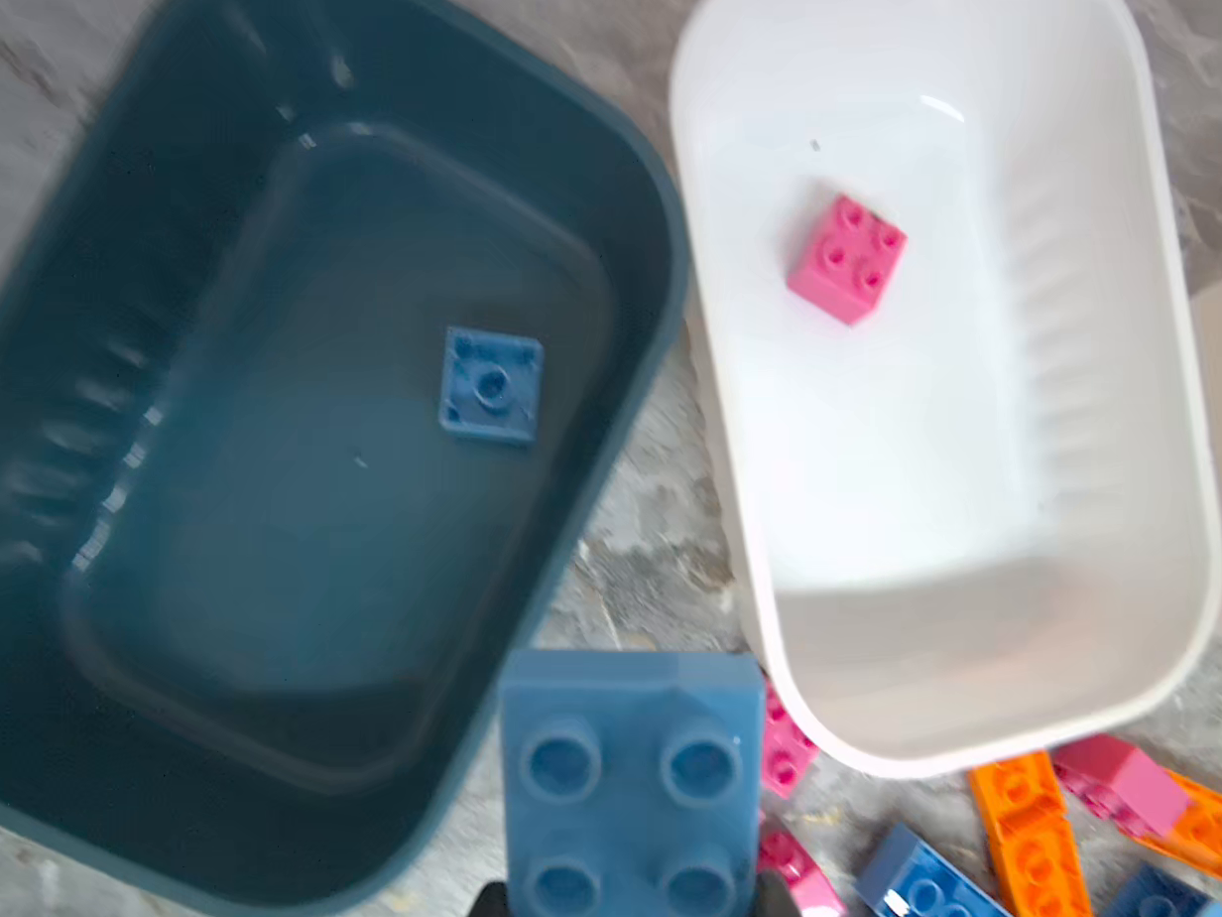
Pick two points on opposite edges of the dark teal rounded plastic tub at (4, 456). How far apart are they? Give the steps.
Actual size ~ 24.4 cm
Edge pixels: (70, 857), (478, 20)
Apparent size = sqrt((478 - 70)**2 + (857 - 20)**2) = 931 px
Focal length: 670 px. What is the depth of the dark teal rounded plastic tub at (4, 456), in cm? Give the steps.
Depth = focal length * actual size / apparent size = 670 * 24.4 / 931 = 17.6 cm
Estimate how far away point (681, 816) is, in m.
0.080
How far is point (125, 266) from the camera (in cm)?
20.2
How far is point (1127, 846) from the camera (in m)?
0.295
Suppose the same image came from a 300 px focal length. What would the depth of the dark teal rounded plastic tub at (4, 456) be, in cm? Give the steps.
Depth = focal length * actual size / apparent size = 300 * 24.4 / 931 = 7.9 cm
